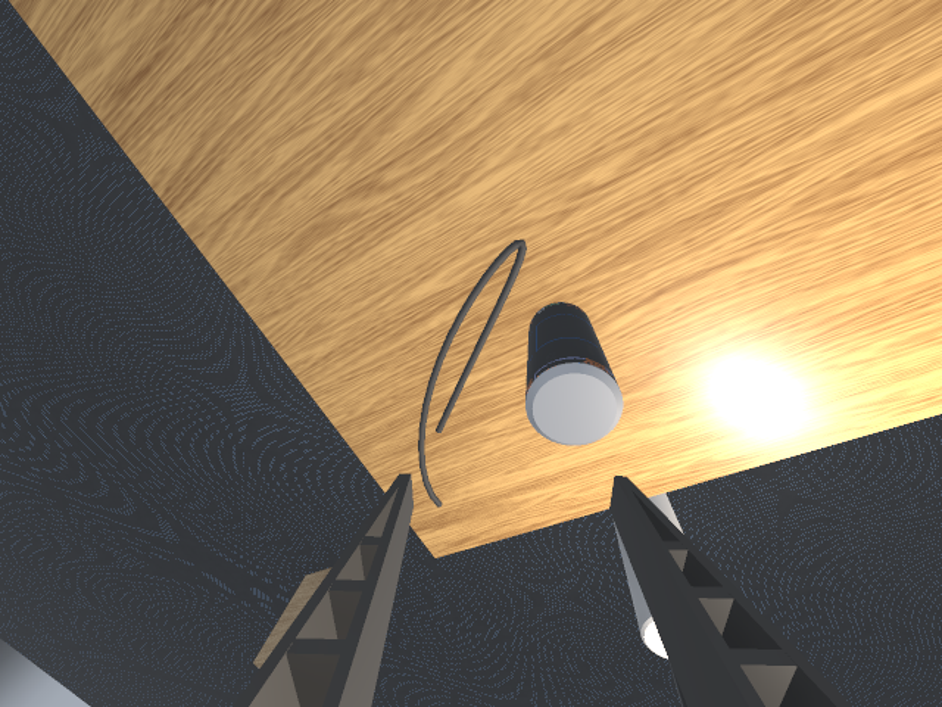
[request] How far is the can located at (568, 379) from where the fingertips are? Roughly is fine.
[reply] 91mm
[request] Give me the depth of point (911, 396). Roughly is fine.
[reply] 302mm
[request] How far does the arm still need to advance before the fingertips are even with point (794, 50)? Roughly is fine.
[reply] 190mm
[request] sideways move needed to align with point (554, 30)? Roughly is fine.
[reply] right 37mm
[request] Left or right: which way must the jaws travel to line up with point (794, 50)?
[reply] right
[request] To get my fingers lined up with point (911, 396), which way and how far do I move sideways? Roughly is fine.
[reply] right 340mm
